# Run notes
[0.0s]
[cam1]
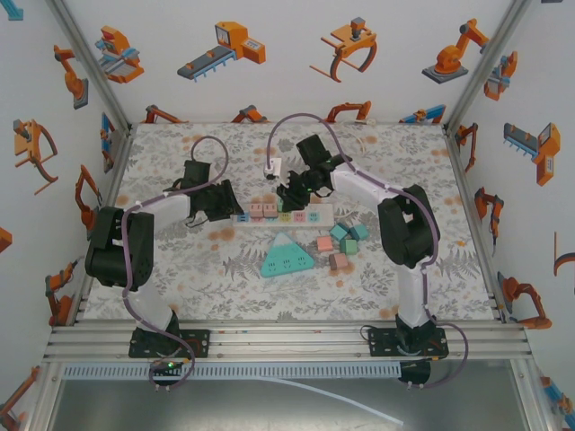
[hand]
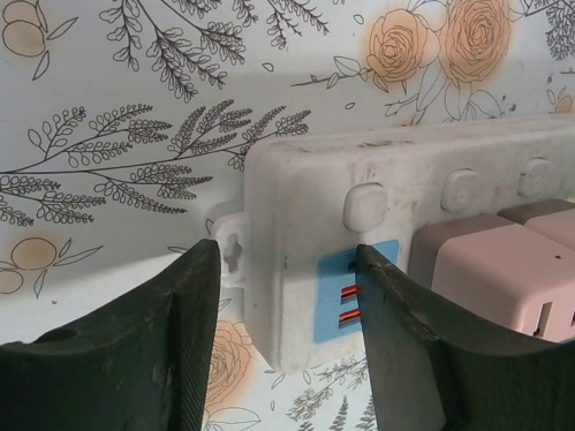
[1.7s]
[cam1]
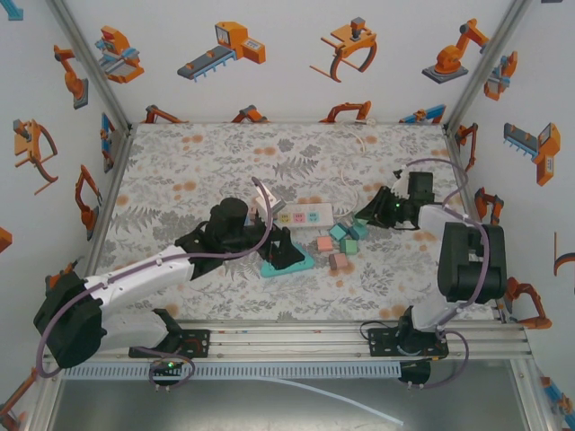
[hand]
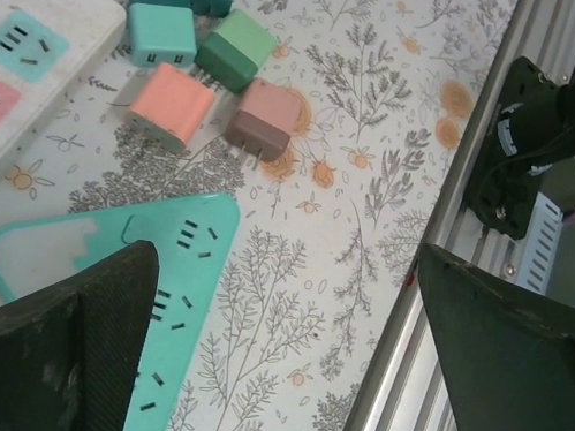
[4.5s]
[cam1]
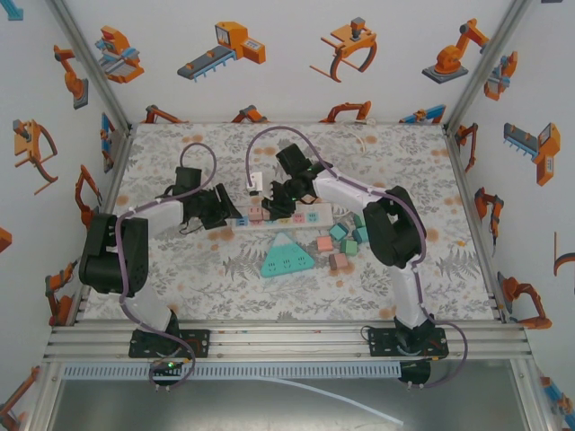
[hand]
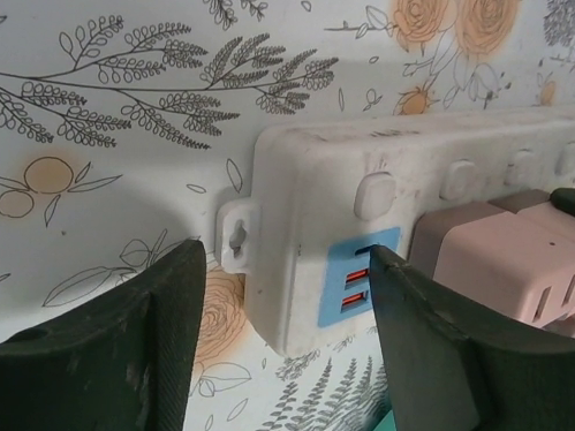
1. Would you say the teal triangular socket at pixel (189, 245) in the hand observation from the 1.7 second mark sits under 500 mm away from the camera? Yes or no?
yes
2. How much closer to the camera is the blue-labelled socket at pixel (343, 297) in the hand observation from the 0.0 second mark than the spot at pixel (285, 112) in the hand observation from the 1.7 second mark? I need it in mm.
155 mm
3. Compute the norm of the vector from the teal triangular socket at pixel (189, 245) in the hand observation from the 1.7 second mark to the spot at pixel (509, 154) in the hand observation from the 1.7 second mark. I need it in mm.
about 316 mm
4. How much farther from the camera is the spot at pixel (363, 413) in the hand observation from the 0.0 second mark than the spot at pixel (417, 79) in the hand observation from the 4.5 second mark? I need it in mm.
57 mm
